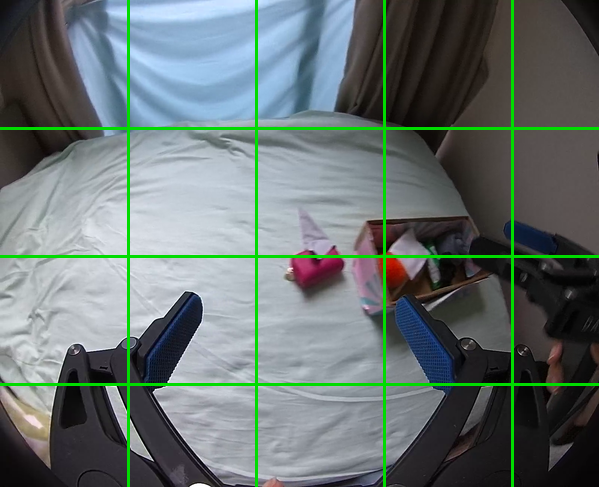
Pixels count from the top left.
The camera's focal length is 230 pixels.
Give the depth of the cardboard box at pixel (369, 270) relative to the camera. 421 millimeters from the camera.
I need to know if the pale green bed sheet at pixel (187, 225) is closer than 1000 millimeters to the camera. Yep.
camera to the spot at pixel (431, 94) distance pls The depth is 738 millimeters.
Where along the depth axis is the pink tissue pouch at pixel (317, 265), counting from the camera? It's about 446 millimeters away.
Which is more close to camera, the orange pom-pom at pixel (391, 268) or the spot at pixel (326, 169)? The closer one is the orange pom-pom at pixel (391, 268).
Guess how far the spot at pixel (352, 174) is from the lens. 641 millimeters, roughly.
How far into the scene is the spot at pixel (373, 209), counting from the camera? 584 millimeters, roughly.
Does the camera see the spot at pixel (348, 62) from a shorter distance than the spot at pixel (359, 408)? Nope.
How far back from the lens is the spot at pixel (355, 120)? 736 millimeters or so.
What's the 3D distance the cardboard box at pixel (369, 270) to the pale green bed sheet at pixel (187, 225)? The distance is about 413 millimeters.
